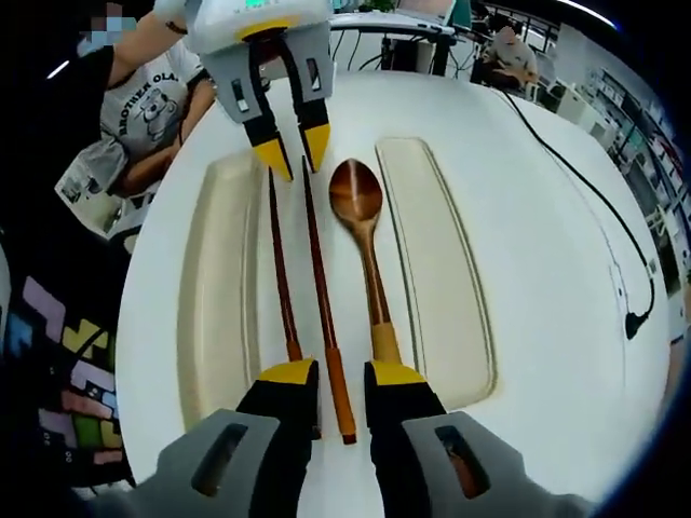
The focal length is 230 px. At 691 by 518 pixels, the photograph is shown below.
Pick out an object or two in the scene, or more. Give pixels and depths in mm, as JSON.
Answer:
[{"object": "cutlery case", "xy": [432, 259], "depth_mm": 152}]

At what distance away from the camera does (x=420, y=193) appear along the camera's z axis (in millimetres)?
179

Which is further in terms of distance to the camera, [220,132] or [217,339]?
[220,132]

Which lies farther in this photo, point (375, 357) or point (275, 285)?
point (275, 285)

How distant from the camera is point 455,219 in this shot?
165 millimetres

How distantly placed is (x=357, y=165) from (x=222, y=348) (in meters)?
0.17

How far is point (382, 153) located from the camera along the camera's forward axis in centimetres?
20.2

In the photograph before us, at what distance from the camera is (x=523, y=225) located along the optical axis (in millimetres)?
163

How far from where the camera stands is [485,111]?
260 mm

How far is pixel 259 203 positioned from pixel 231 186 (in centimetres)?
4.5

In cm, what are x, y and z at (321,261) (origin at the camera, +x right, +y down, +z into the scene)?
(-1.5, 0.2, 15.5)

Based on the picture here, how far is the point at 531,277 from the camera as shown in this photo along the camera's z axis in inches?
5.53

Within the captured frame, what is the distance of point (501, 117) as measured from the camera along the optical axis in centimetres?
25.7

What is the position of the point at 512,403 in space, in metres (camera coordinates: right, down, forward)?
(0.118, 0.101, 0.101)

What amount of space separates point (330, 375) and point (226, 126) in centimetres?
33.0

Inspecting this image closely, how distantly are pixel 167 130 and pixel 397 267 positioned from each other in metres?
0.62

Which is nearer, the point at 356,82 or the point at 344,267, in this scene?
the point at 344,267

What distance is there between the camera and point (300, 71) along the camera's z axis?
0.12 m
